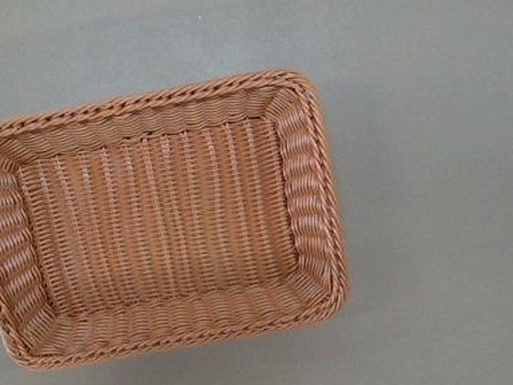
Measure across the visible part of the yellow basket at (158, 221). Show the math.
Physical size ≈ 23.8 cm
Edge pixels: (131, 95), (177, 346)
Size in the image = sqrt((177 - 131)^2 + (346 - 95)^2) = 255 px
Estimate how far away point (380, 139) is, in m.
0.535
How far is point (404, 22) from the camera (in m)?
0.518
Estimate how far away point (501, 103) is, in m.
0.530
